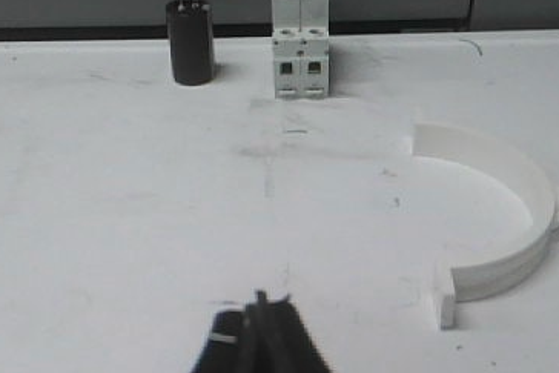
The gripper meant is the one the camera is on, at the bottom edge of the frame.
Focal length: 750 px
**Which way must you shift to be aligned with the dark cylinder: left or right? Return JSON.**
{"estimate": "left"}

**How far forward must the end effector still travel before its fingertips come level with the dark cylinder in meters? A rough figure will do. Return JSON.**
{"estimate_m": 0.39}

